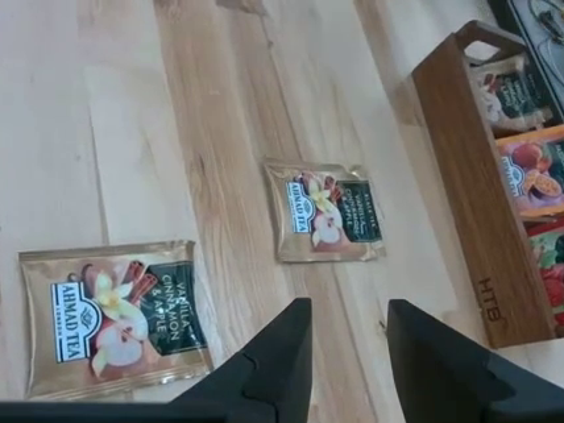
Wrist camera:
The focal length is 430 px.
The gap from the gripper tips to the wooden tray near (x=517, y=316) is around 0.224 metres.
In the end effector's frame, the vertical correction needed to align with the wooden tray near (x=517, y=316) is 0.094 metres down.
